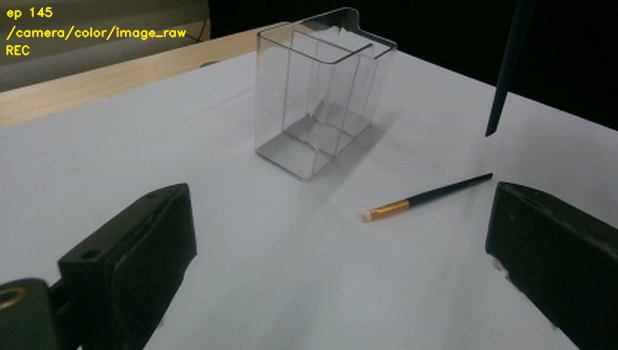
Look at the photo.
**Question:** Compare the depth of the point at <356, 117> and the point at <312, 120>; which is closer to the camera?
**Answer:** The point at <312, 120>.

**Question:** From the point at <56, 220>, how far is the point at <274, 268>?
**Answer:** About 0.143 m.

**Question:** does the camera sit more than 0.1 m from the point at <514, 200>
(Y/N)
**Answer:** N.

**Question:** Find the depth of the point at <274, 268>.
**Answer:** About 0.197 m.

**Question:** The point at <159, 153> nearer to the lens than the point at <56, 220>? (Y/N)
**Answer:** N.

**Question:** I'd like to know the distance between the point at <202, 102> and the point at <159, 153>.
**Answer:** About 0.086 m.

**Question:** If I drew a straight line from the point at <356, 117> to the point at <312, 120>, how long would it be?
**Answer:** About 0.070 m.

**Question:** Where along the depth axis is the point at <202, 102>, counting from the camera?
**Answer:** About 0.323 m.

